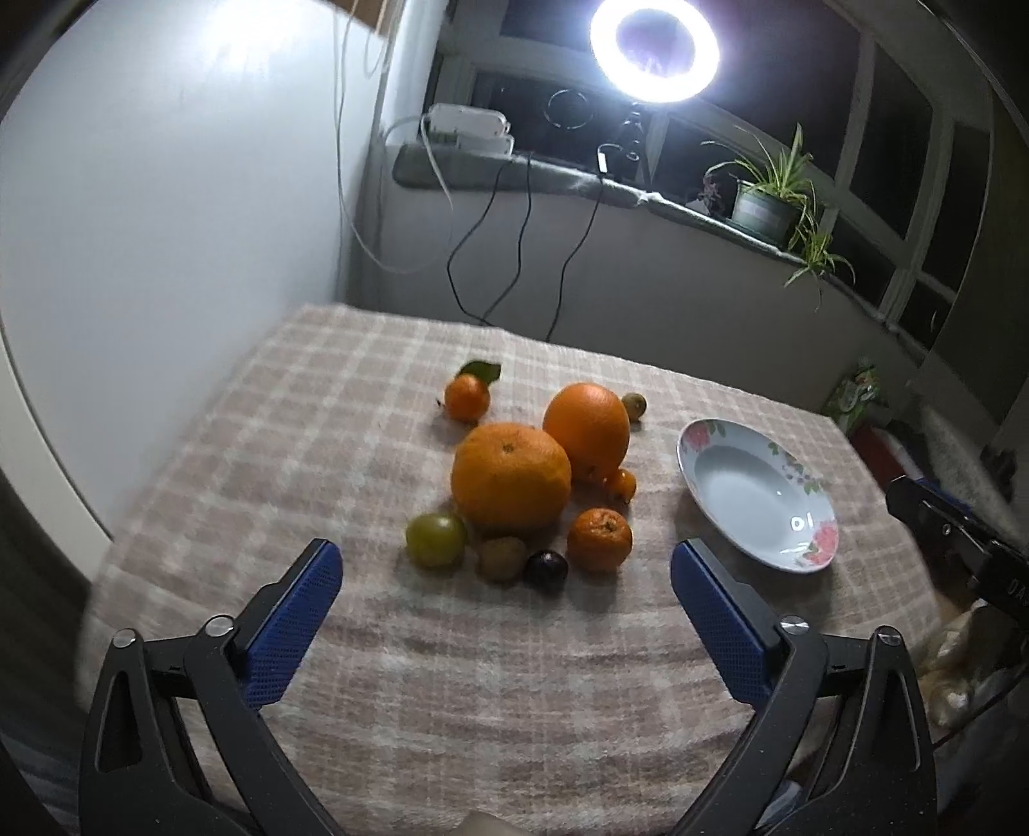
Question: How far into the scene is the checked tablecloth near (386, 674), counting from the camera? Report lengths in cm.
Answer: Maybe 16.0 centimetres.

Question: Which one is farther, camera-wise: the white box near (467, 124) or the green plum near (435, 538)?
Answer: My answer is the white box.

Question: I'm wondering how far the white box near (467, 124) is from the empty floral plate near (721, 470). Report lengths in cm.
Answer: Best guess: 63.6 centimetres.

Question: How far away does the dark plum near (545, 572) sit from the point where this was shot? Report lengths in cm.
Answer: It's about 21.1 centimetres away.

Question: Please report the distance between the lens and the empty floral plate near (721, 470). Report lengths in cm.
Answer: I'd estimate 32.6 centimetres.

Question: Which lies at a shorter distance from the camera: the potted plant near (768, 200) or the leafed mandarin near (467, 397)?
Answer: The closer one is the leafed mandarin.

